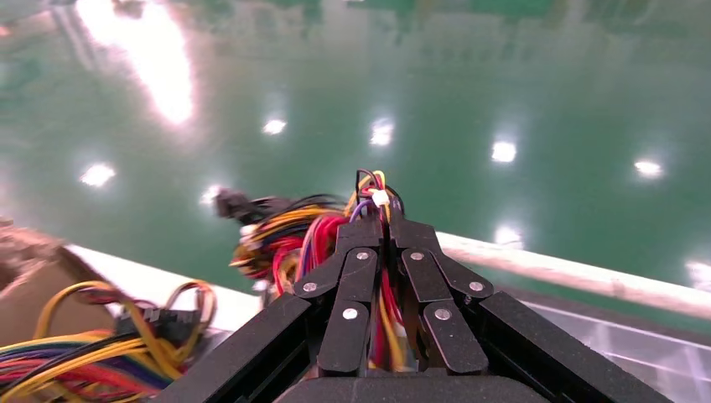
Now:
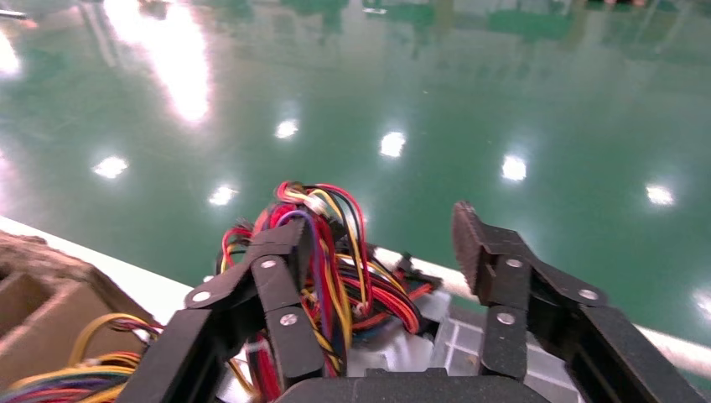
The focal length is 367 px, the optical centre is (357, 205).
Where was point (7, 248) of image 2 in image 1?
out of view
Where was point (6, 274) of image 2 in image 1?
out of view
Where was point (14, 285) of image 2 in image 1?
out of view
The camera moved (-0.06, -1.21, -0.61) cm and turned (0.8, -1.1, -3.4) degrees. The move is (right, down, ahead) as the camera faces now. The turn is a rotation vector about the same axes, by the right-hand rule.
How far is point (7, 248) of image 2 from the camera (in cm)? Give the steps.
In image 1: out of view, so can't triangulate
Depth: about 32.7 cm
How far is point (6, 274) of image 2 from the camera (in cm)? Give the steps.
In image 1: out of view, so can't triangulate
Depth: about 33.8 cm
